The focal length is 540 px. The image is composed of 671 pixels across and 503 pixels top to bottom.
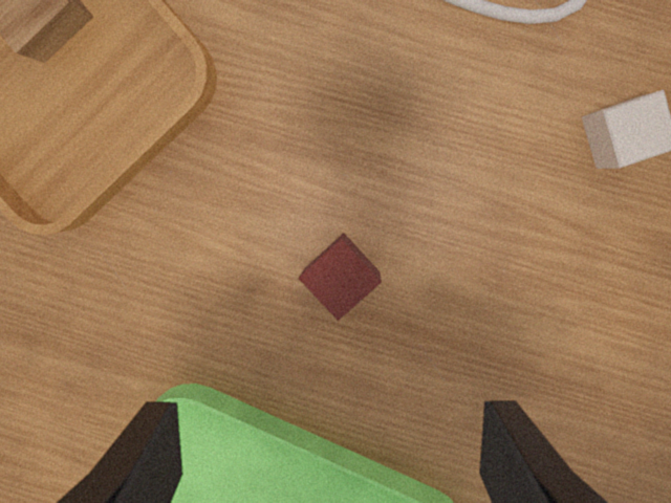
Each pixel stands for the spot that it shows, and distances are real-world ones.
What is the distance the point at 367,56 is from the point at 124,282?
20.1cm

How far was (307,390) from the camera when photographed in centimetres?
33.6

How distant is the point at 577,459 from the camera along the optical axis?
13.09 inches

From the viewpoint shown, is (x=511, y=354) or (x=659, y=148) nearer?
(x=659, y=148)

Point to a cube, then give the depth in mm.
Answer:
(341, 277), 292 mm

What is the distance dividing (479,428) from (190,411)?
0.182m

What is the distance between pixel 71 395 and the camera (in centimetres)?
34.6

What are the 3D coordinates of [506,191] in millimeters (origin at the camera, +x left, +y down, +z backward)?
(-99, -35, -312)

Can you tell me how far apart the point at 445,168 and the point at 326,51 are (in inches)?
3.75

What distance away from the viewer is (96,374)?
343mm

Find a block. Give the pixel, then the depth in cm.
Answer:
(630, 131), 27.4 cm

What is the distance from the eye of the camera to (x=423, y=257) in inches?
12.60

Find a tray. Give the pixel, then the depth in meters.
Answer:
(52,105), 0.317 meters

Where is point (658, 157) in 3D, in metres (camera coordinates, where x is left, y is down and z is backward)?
(-0.183, -0.053, -0.305)

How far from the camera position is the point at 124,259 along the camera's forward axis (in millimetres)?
331

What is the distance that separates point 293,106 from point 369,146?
0.050 m

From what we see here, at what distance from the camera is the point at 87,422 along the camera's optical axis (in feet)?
1.142

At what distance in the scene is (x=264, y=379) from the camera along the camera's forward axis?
1.105 feet

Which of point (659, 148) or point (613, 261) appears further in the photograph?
point (613, 261)

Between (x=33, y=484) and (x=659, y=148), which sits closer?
(x=659, y=148)
